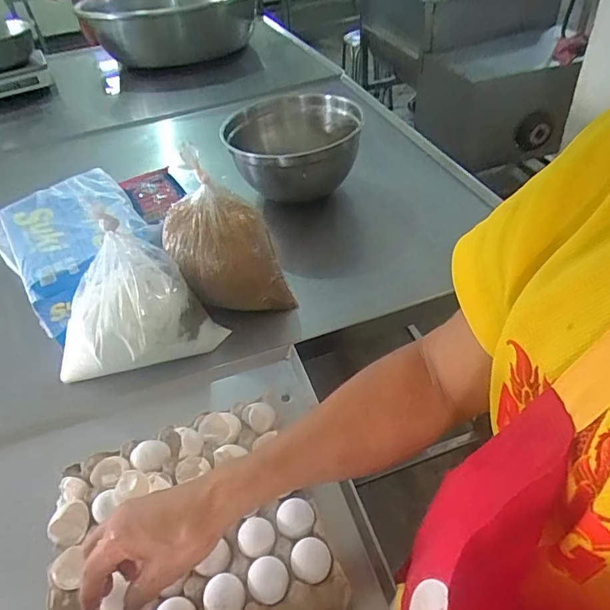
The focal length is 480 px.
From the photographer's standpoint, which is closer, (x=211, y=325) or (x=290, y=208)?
(x=211, y=325)

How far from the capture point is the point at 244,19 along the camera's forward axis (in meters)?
2.263

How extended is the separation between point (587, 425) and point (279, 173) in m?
0.881

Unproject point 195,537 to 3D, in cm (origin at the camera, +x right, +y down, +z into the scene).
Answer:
(-8.7, 18.4, 38.0)

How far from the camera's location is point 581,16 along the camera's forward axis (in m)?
2.117

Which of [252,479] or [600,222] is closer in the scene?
[600,222]

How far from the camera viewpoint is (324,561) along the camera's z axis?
504 mm

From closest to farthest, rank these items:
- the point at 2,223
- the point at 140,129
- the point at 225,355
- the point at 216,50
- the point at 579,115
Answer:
the point at 225,355
the point at 2,223
the point at 140,129
the point at 579,115
the point at 216,50

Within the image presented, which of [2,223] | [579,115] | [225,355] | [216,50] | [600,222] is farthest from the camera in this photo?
[216,50]

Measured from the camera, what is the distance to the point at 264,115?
121.2 cm

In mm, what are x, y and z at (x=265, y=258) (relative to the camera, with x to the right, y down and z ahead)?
(-69, -80, 831)

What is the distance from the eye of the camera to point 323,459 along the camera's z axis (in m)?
0.414

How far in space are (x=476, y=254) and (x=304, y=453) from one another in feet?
0.708

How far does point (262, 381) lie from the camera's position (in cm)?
76.8

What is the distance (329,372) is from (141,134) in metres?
1.124

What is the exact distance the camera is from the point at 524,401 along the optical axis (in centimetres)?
24.4

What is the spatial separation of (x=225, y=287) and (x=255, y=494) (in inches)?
18.08

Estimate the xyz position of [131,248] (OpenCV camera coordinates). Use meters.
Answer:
(-0.262, -0.085, 0.725)

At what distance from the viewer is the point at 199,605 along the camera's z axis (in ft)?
1.615

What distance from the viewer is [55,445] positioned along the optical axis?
708mm

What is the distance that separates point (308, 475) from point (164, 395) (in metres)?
0.399

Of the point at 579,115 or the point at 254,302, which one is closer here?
the point at 254,302
